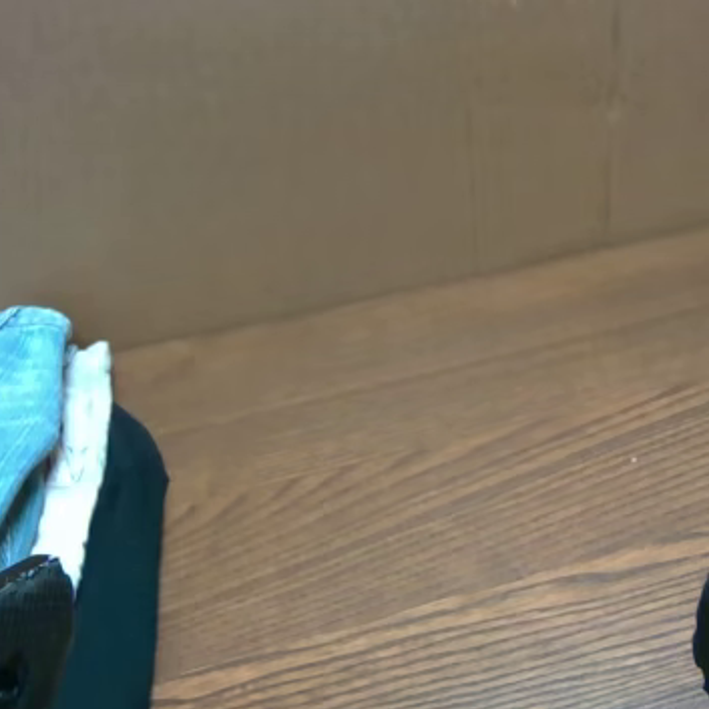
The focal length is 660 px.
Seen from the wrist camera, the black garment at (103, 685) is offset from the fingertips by 126 mm left.
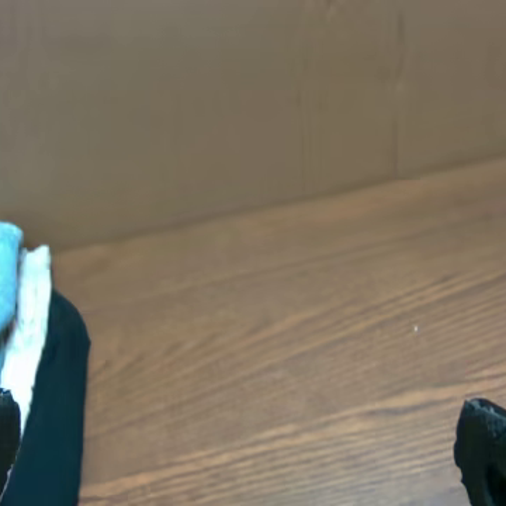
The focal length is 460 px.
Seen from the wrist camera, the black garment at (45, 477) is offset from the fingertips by 126 mm left.
